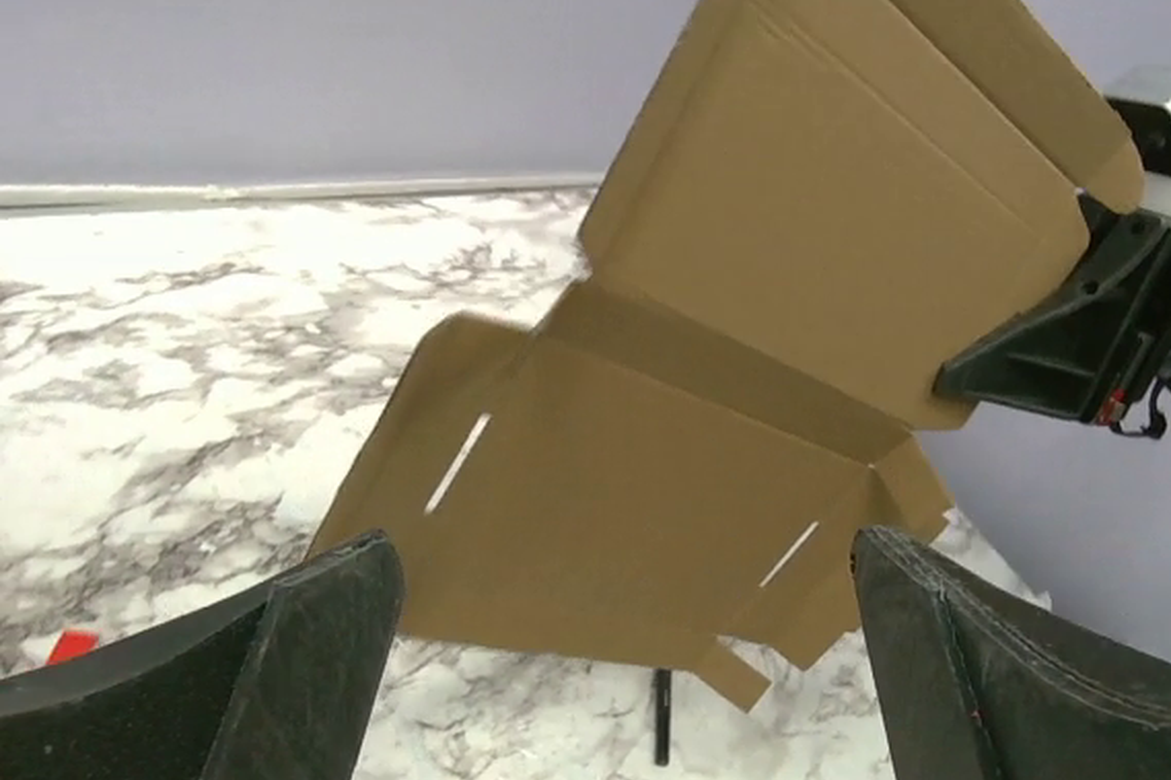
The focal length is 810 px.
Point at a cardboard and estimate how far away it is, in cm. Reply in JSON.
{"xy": [853, 165], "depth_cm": 28.5}
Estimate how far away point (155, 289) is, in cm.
57.8
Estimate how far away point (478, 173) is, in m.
0.838
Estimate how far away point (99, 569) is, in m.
0.445
